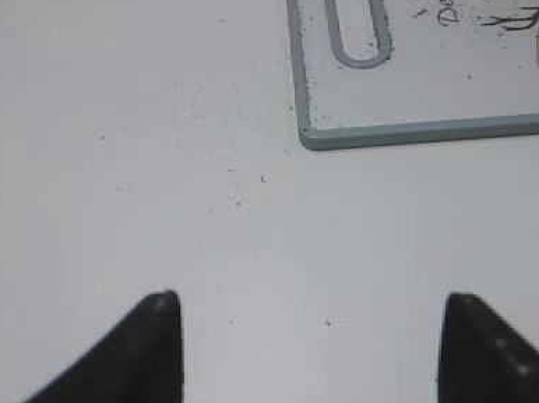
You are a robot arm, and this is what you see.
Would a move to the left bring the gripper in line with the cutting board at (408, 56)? no
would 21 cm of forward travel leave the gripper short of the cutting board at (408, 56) yes
